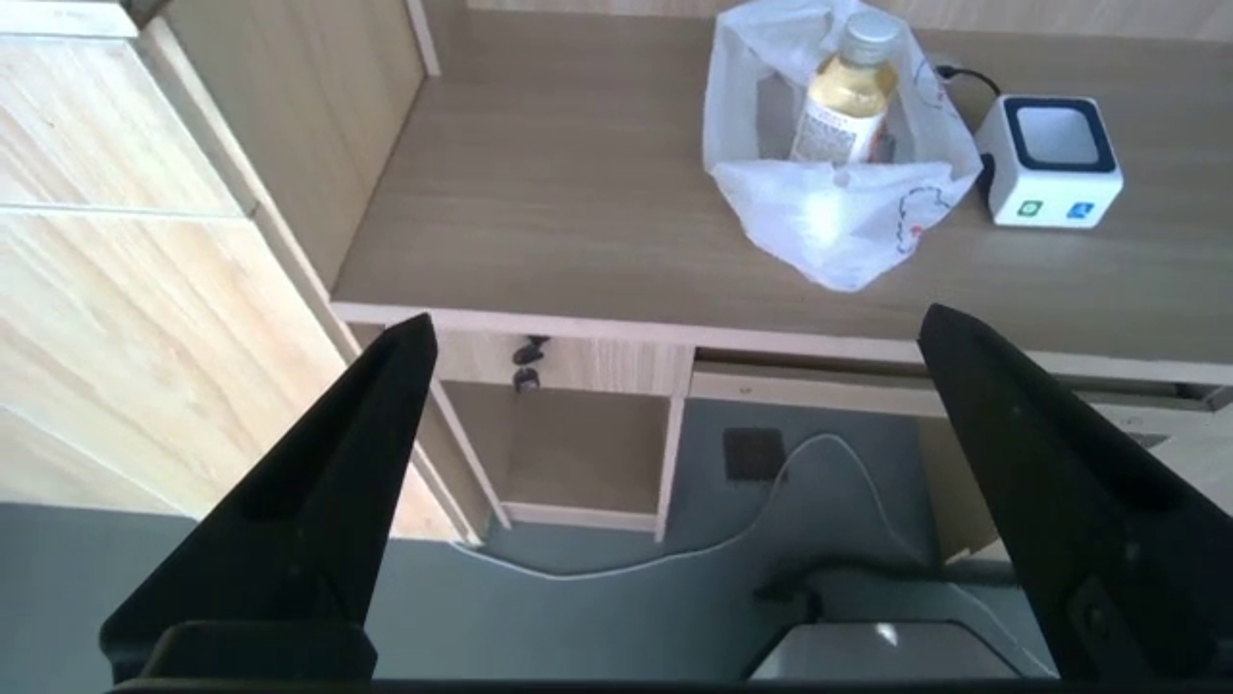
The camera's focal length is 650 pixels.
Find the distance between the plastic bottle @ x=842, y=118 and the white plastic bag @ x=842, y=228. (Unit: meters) around 0.089 m
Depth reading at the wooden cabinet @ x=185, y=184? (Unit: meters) around 0.432 m
